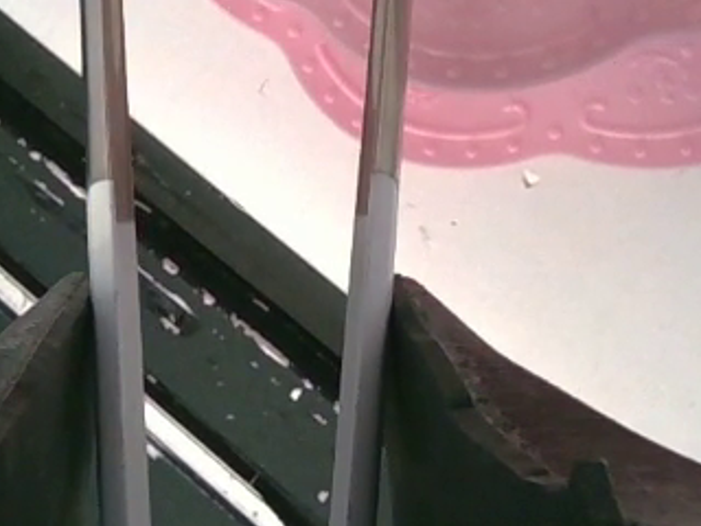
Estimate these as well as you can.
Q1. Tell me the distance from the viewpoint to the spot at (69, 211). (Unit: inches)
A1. 13.9

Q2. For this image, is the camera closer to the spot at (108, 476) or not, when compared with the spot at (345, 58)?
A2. Yes.

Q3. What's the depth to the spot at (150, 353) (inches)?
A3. 14.1

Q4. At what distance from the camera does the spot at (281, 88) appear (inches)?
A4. 12.9

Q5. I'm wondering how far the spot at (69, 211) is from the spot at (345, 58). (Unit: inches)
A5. 5.0

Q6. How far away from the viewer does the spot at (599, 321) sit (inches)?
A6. 12.6

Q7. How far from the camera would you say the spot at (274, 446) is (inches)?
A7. 13.8

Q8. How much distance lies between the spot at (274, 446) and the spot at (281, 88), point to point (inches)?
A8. 5.1

